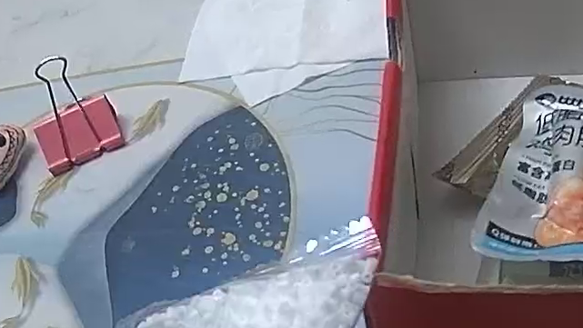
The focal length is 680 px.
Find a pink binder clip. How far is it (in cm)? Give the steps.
Location: (83, 129)
Edges: (34, 125), (103, 93)
Span in pixels = sqrt((103 - 34)**2 + (125 - 93)**2) = 76 px
Real span ~ 4.9 cm
Distance = focal length * real span / span in pixels = 680 * 4.9 / 76 = 43.8 cm
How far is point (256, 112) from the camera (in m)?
0.405
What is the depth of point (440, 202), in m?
0.321
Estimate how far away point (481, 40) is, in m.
0.351
